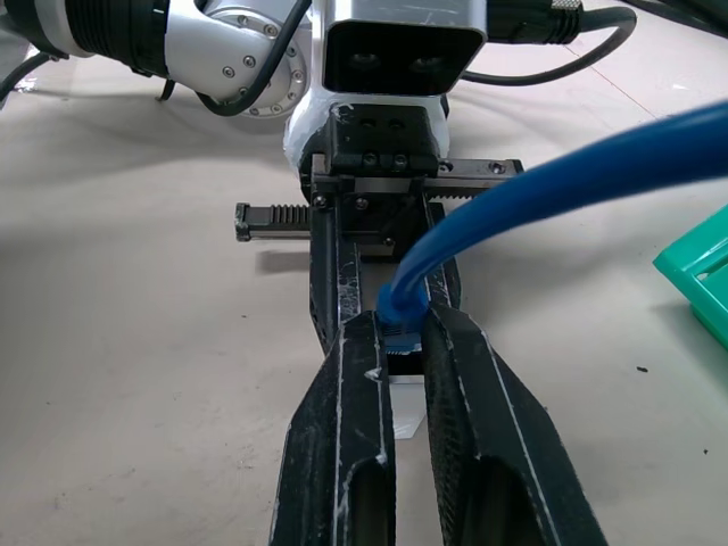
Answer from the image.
Input: Compared with the spot at pixel column 156, row 499, is the spot at pixel column 480, row 350 closer to the camera?
Output: Yes
Input: Checking: how far is the spot at pixel column 395, row 239 from my camera right now? A rough figure will do. Spell it out.
Output: Six inches
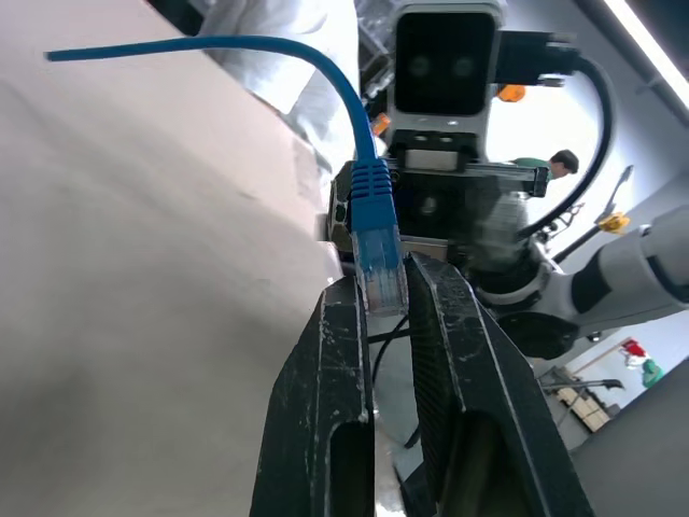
Input: Compared with the spot at pixel column 283, row 206, is the spot at pixel column 494, row 184 closer to the camera?
Output: Yes
Input: Checking: how far is the spot at pixel column 363, row 193 from my camera right now? A rough figure will do. Spell it out.
Output: Four inches
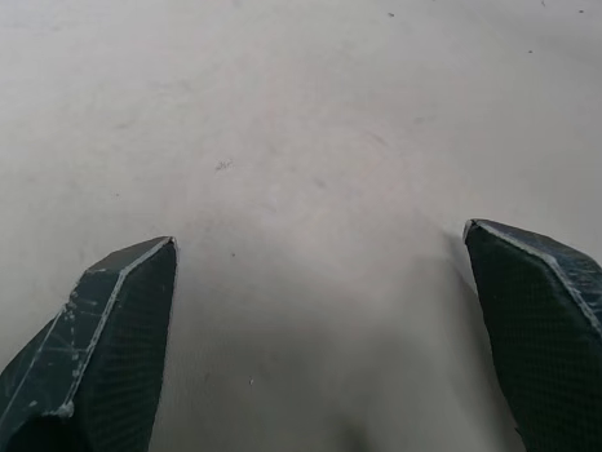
Input: Compared with the spot at pixel column 242, row 101, is the spot at pixel column 426, row 4 closer to the camera?
Output: No
Input: Checking: how far is the spot at pixel column 110, row 89 from my camera right now? A rough figure will do. Spell it out.
Output: Five inches
